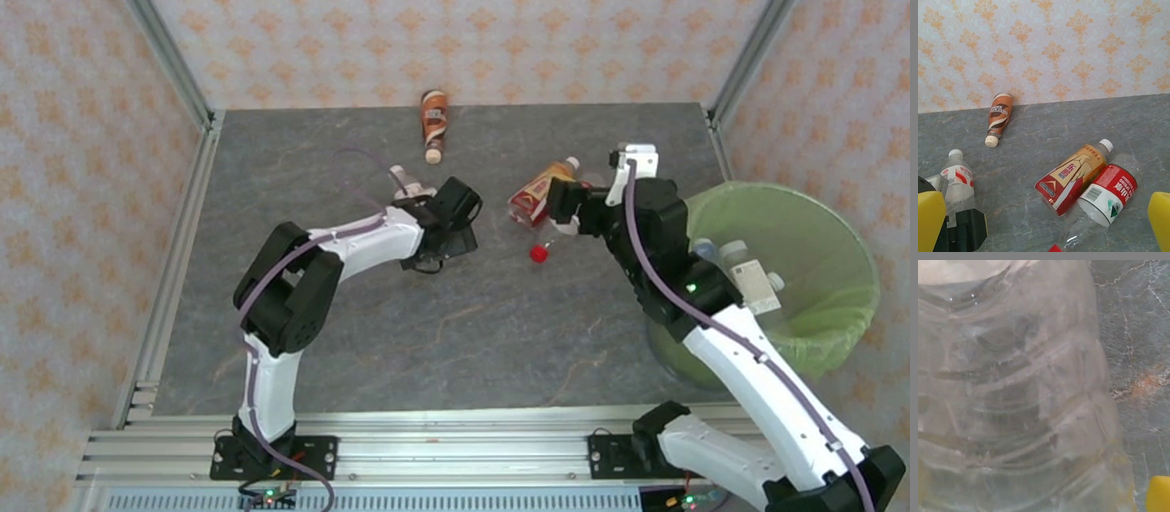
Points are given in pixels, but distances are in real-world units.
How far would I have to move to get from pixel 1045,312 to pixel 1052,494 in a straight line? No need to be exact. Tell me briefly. Close to 8 cm.
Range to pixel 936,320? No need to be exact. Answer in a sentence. That's 10 cm.
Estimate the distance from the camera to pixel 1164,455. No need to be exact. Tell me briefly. Depth: 13 cm.
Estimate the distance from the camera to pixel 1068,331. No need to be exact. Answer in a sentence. The depth is 12 cm.
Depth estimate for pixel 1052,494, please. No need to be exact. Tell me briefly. About 11 cm.
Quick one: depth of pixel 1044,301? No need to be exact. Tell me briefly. Approximately 11 cm.
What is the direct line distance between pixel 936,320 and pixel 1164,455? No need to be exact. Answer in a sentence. I get 12 cm.
